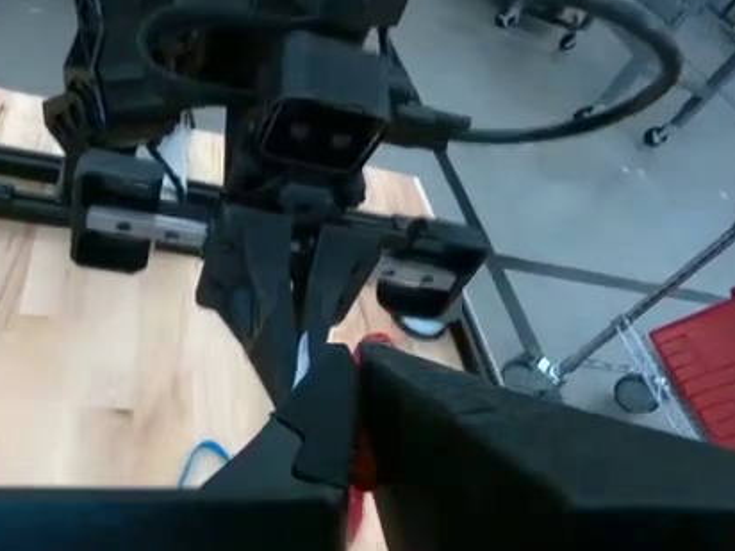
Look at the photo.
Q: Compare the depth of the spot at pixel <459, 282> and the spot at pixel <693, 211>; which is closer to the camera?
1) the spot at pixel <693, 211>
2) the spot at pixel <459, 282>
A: 2
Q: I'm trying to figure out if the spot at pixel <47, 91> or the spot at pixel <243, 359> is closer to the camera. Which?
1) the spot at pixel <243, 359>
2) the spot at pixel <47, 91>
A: 1
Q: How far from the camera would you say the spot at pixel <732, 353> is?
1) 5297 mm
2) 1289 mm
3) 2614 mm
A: 2
